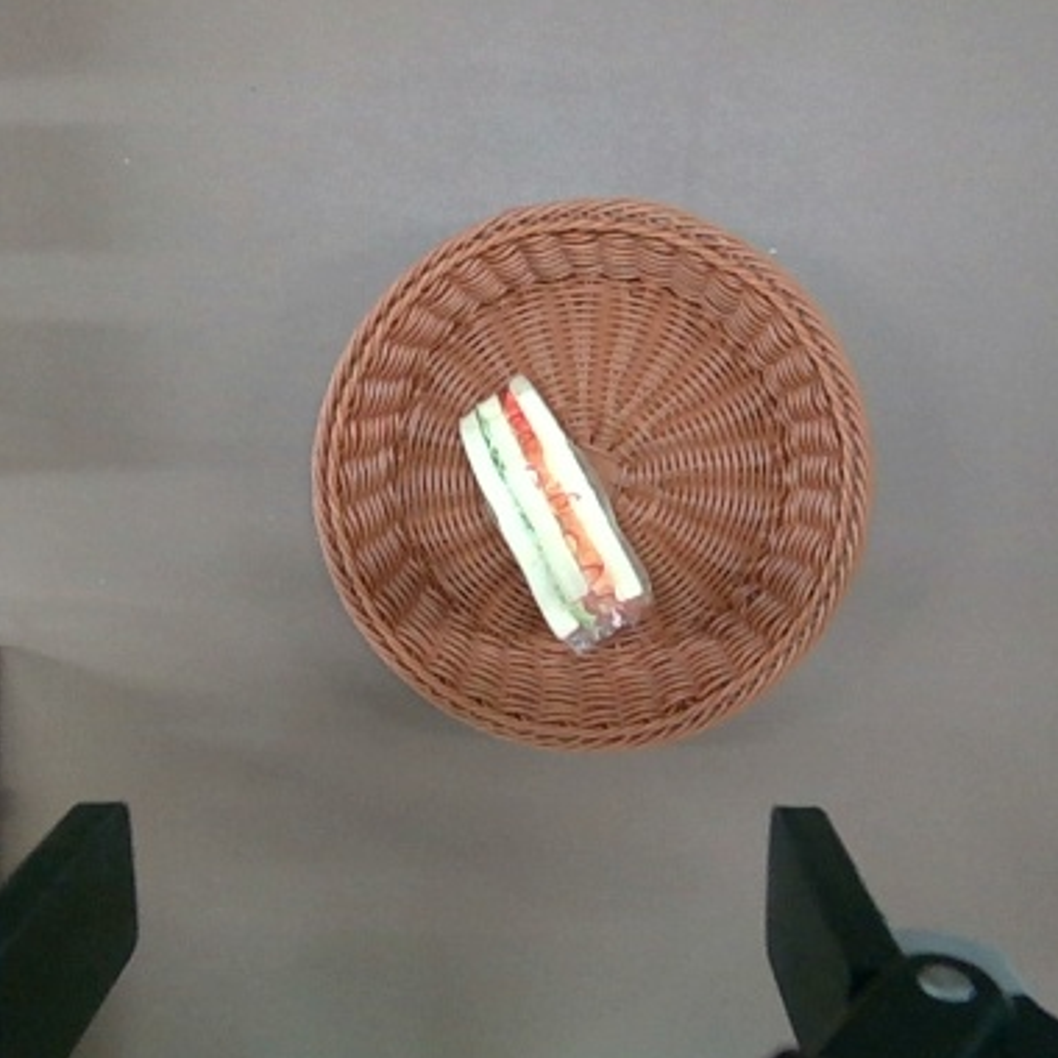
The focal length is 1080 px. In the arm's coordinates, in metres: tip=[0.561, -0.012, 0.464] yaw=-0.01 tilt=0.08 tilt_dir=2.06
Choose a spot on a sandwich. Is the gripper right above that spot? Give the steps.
Sandwich: at (555, 513)
Where the gripper would land: (538, 509)
Offset right in the image ≈ 0.009 m
Offset up in the image ≈ -0.002 m
Image right, in the arm's axes = (cos(yaw), sin(yaw)) = (cos(-0.01), sin(-0.01)) = (1.000, -0.010)
Image up, in the arm's axes = (-sin(yaw), cos(yaw)) = (0.010, 1.000)
Move = offset right * image right + offset up * image up = 0.009 * (1.000, -0.010) + (-0.002) * (0.010, 1.000) = (0.009, -0.002) m
Target = tip + move = (0.561, -0.012) + (0.009, -0.002) = (0.570, -0.014) m
Length of the move = sqrt(0.009^2 + (-0.002)^2) = 0.009 m
Lined up (within 0.02 m)? 0.009 < 0.02, so yes
